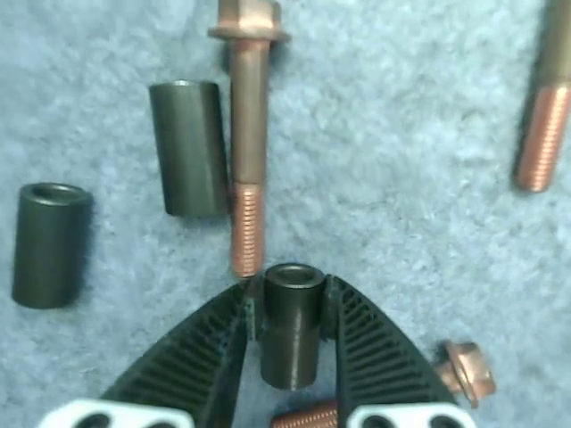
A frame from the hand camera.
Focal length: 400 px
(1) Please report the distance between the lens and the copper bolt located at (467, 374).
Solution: 0.118 m.
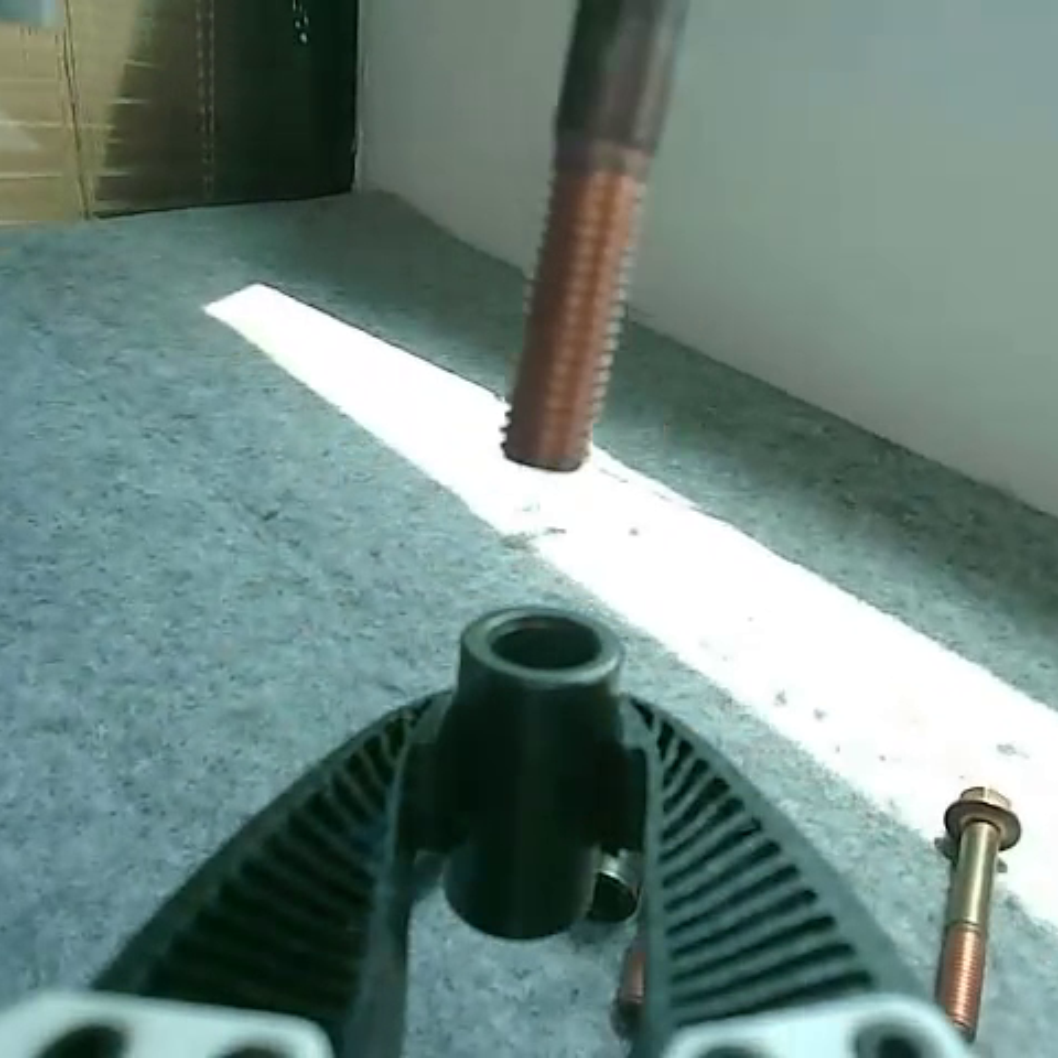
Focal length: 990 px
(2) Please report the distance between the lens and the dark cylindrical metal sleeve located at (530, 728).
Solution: 0.106 m.
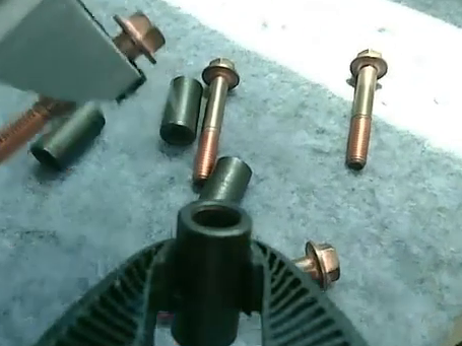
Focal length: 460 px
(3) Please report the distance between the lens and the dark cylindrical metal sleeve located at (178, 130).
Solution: 0.221 m.
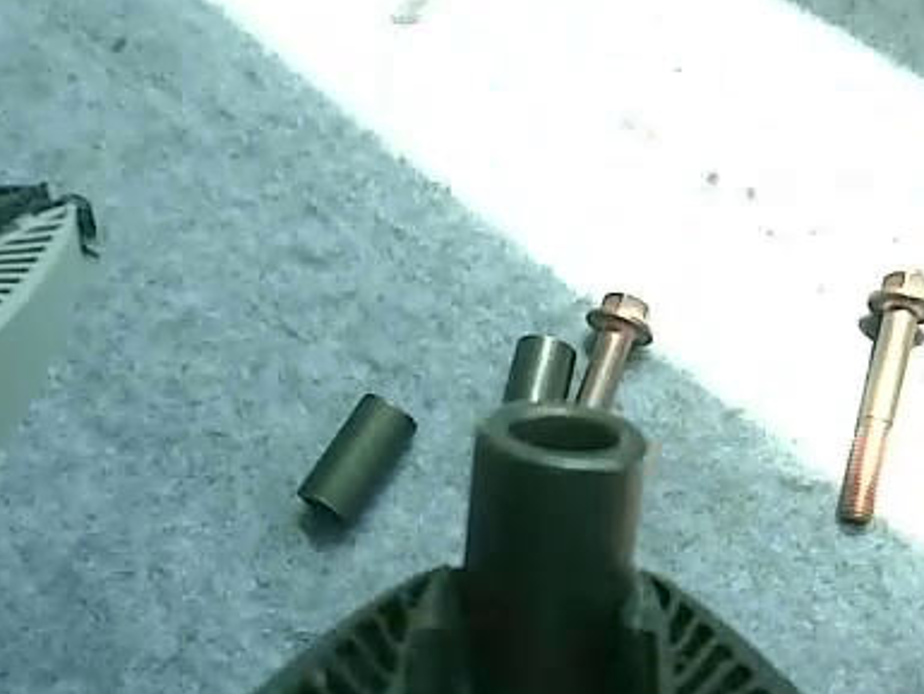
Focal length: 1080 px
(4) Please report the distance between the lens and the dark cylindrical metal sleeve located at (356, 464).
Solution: 0.293 m.
